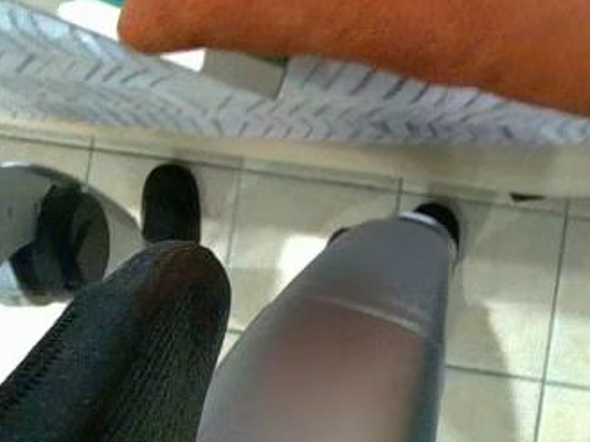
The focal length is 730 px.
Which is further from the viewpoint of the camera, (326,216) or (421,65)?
(326,216)

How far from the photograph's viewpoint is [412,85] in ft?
1.28

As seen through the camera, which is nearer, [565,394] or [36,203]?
[36,203]

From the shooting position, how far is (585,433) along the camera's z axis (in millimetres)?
740

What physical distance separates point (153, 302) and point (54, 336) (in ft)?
0.04

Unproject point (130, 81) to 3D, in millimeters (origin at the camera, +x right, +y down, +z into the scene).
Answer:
(-103, -88, 479)

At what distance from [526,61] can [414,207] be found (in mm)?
510

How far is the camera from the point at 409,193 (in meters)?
0.78

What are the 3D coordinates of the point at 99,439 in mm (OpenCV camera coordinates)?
(-16, 19, 65)

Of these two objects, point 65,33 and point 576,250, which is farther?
point 576,250

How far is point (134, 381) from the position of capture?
0.07 m

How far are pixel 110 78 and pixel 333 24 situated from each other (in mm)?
239

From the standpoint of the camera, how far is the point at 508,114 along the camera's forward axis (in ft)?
1.40

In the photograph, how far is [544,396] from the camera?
29.56 inches

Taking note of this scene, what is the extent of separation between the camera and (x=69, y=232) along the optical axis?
483 mm

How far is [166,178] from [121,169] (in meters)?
0.09

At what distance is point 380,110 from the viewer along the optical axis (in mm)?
446
